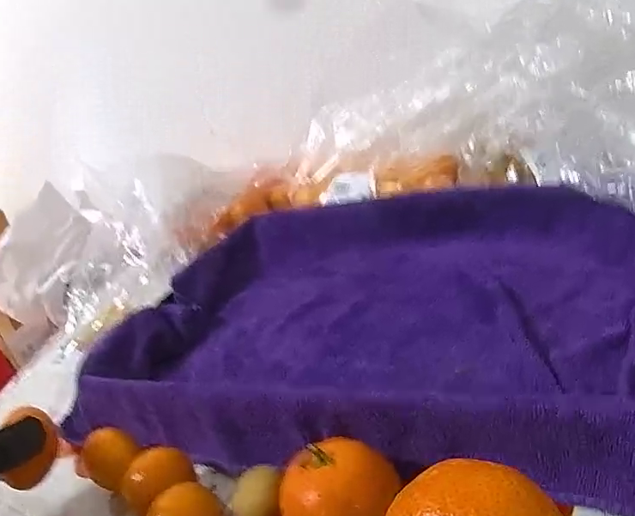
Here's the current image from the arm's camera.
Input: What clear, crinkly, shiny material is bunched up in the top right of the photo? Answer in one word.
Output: Plastic
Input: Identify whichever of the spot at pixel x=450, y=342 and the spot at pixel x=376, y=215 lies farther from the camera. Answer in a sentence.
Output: The spot at pixel x=376, y=215 is further away.
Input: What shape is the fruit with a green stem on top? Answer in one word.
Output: Round
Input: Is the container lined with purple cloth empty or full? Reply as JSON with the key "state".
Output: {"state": "empty"}
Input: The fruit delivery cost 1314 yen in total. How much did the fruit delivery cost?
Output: The fruit delivery cost 1314 yen.
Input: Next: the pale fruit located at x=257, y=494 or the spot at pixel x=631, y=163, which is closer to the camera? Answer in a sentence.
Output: The pale fruit located at x=257, y=494 is closer to the camera.
